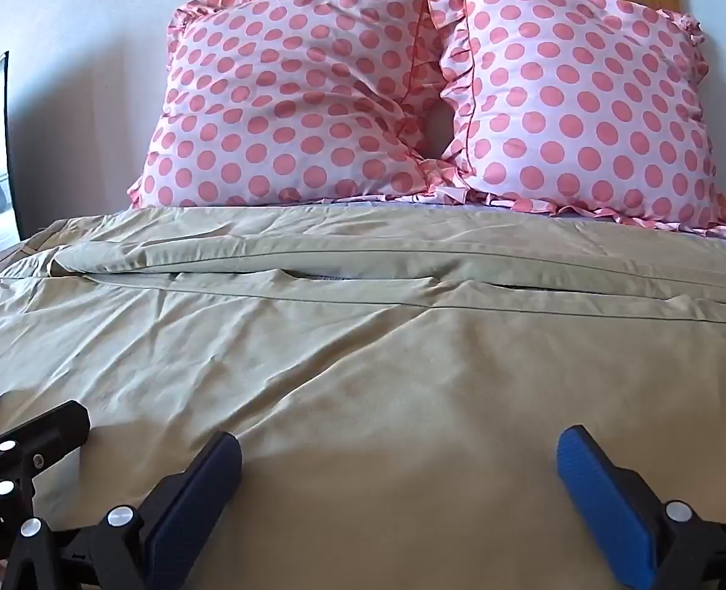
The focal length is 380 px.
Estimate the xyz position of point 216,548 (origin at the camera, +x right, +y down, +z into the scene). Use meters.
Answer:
(-0.044, 0.070, 0.084)

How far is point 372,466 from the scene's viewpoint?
0.363 feet

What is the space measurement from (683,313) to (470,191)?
11.92 inches

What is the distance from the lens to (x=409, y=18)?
0.458 m

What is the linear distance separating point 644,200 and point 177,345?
0.495 meters

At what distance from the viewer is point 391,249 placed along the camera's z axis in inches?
9.45

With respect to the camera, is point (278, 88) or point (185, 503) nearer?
point (185, 503)

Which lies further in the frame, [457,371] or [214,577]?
[457,371]

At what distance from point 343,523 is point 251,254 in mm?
198

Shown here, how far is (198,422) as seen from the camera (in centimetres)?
13.1

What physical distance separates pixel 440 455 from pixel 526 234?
265mm

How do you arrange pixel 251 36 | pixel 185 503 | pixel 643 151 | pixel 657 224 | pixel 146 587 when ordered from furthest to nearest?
pixel 251 36, pixel 657 224, pixel 643 151, pixel 185 503, pixel 146 587

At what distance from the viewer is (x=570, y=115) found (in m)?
0.357

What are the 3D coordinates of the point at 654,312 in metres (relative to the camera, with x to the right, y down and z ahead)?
(0.173, 0.007, 0.179)

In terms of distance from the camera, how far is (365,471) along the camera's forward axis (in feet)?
0.359

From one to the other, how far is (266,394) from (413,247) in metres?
0.138

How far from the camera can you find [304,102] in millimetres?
468

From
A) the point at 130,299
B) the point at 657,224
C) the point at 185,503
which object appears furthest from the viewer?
the point at 657,224

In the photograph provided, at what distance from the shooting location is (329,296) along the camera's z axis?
0.217 m

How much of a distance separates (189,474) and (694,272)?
13.61 inches

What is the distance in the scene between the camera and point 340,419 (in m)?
0.131

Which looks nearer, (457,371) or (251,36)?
(457,371)

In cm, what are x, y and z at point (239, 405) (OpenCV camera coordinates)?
(-4.9, 4.2, 13.8)
